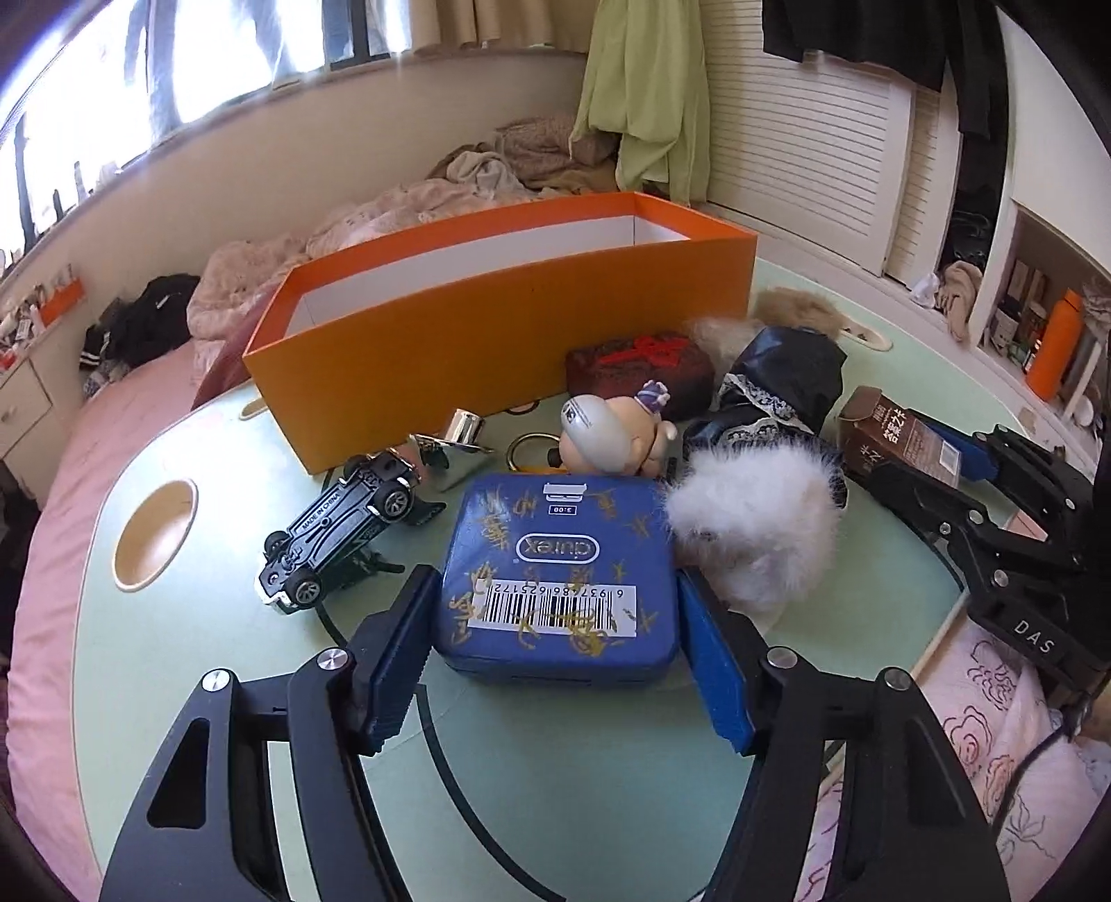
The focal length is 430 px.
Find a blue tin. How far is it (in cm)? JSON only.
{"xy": [555, 554], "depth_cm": 10.8}
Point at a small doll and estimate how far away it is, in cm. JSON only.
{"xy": [610, 431], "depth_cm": 13.4}
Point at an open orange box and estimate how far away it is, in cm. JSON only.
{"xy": [500, 347], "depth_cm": 16.4}
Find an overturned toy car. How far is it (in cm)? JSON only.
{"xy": [334, 533], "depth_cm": 12.3}
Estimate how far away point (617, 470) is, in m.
0.135
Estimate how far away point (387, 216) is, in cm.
61.7
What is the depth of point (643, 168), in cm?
86.4
